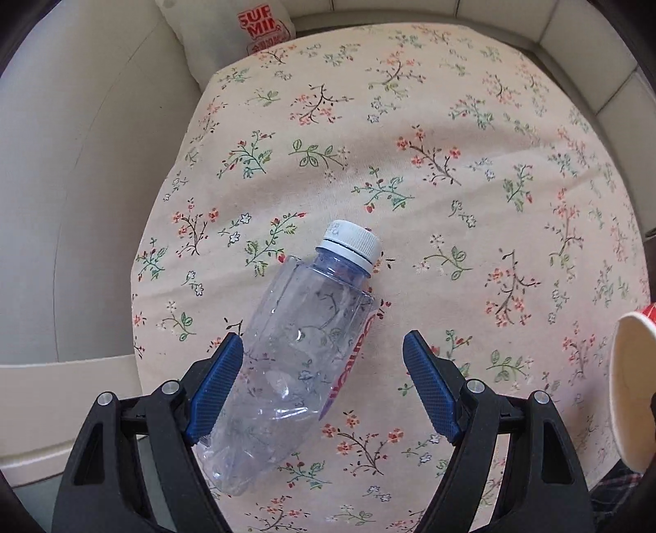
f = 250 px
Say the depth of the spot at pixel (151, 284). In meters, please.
0.181 m
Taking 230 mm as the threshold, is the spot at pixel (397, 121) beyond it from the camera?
no
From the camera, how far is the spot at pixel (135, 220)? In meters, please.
0.324 m
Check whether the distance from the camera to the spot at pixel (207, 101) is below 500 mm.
yes
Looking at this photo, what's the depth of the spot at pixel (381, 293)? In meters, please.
0.156 m
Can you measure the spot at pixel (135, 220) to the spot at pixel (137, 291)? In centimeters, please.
22.3 cm
